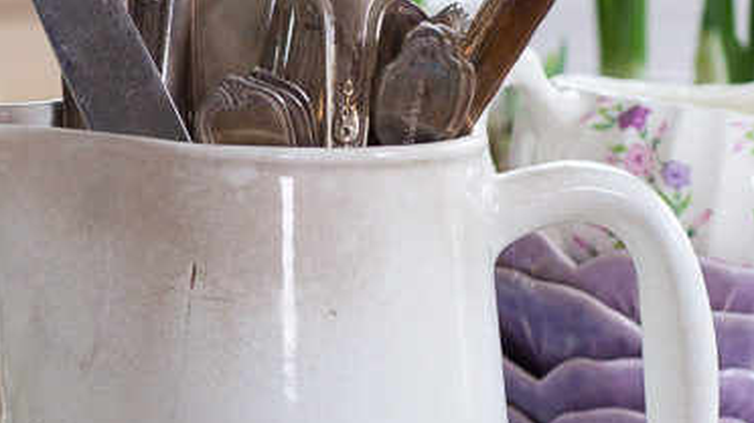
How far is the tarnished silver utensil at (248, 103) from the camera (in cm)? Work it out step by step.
Opposite edges: (194, 116), (316, 120)
Actual size ≈ 2.6 cm
Apparent size = √((316 - 194)² + (120 - 116)²) = 122 px
Focal length ≈ 6720 px
Depth = focal length · actual size / apparent size = 6720 · 2.6 / 122 = 143.2 cm
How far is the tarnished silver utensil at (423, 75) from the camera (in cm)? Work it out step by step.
Opposite edges: (426, 19), (426, 143)
Actual size ≈ 2.7 cm
Apparent size = 143 - 19 = 124 px
Depth = focal length · actual size / apparent size = 6720 · 2.7 / 124 = 146.3 cm
